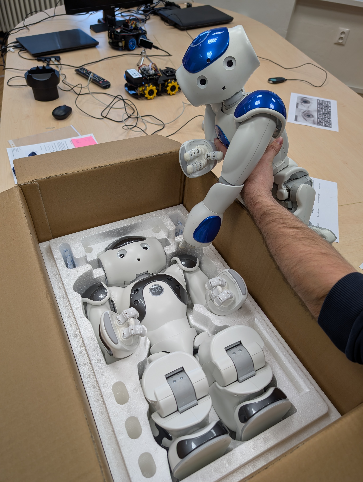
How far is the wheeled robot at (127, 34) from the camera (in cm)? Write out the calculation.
Edges: (107, 34), (146, 34)
True span parallel to the image plane: about 21.2 cm
Span in the image = 146 - 107 = 39 px
Focal length: about 330 px
Distance from the camera = focal length * true span / span in the image = 330 * 21.2 / 39 = 179.4 cm
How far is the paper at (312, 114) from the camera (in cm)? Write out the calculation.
Edges: (288, 107), (337, 116)
True span parallel to the image plane: about 22.0 cm
Span in the image = sqrt((337 - 288)^2 + (116 - 107)^2) = 50 px
Distance from the camera = focal length * true span / span in the image = 330 * 22.0 / 50 = 145.2 cm
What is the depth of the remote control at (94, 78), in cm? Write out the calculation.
Edges: (76, 68), (109, 87)
True span parallel to the image plane: about 17.6 cm
Span in the image = sqrt((109 - 76)^2 + (87 - 68)^2) = 38 px
Distance from the camera = focal length * true span / span in the image = 330 * 17.6 / 38 = 152.8 cm
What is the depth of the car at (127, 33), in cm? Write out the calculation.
Edges: (107, 34), (146, 34)
True span parallel to the image plane: about 21.1 cm
Span in the image = 146 - 107 = 39 px
Distance from the camera = focal length * true span / span in the image = 330 * 21.1 / 39 = 178.5 cm
